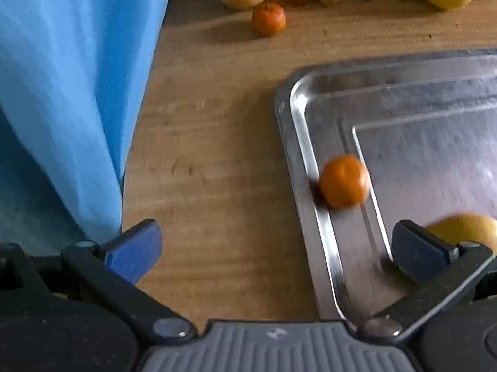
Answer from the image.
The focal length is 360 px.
Query: If the metal tray seen at (488, 133) gets towed away from the middle of the image, which side goes last, right or left?
Result: Left.
Query: Of left or right, which half of the picture contains the orange fruit seen at (345, 181)?
Result: Right.
